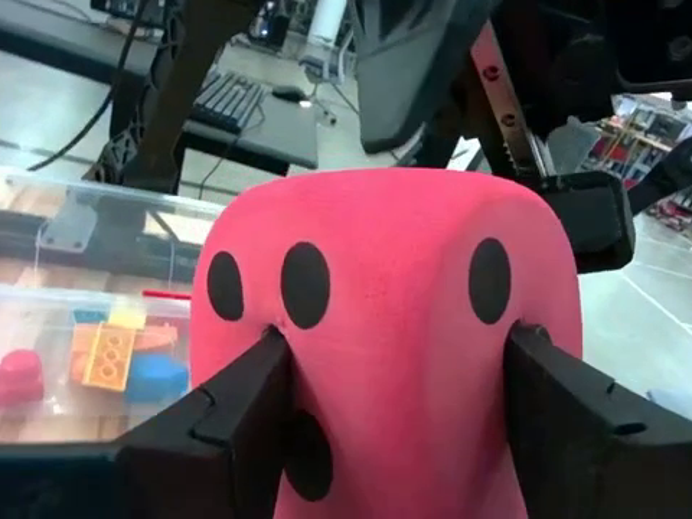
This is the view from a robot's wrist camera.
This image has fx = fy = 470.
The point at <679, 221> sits 5237mm from the camera.
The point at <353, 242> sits 84mm from the camera.
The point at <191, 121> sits 976mm from the camera.
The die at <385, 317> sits 80mm from the camera.
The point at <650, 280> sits 4189mm from the camera.
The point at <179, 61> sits 433mm from the camera.
